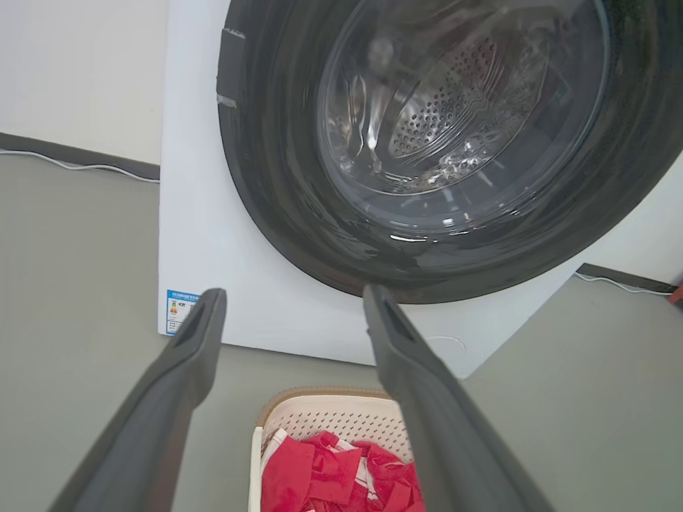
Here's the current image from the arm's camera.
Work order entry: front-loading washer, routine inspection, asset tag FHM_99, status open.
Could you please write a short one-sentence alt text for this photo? A gripper faces a white front-loading washing machine with a basket of red fabric on the floor below.
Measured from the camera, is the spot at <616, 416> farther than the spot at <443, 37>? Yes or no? yes
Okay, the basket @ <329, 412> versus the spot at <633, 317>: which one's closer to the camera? the basket @ <329, 412>
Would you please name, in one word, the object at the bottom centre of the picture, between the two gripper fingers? Basket
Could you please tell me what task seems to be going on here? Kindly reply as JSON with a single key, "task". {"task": "doing laundry"}
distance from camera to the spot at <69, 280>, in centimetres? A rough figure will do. 55 centimeters
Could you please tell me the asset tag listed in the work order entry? Asset tag FHM_99
